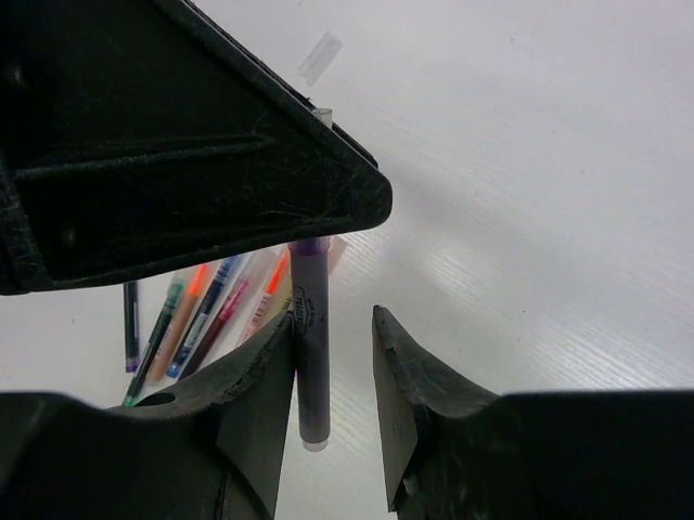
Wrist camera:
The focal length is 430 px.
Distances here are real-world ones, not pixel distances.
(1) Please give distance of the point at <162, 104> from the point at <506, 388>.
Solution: Approximately 10.2 inches
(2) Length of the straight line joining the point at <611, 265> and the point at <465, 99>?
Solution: Approximately 6.0 inches
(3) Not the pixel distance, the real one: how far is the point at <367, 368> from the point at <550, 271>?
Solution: Approximately 5.5 inches
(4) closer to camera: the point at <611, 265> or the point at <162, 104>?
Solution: The point at <162, 104>
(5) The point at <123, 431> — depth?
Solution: Approximately 1.6 inches
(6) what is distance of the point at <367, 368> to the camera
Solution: Approximately 11.8 inches
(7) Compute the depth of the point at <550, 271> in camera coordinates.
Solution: Approximately 11.0 inches
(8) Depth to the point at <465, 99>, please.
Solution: Approximately 12.4 inches
